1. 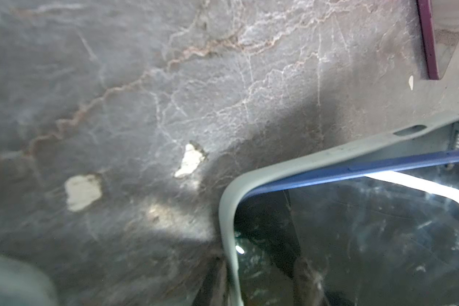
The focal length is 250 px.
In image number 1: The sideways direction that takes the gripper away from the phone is left.
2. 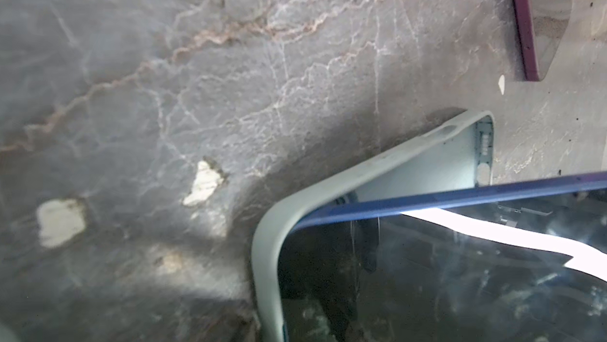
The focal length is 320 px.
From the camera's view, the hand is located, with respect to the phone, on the left.
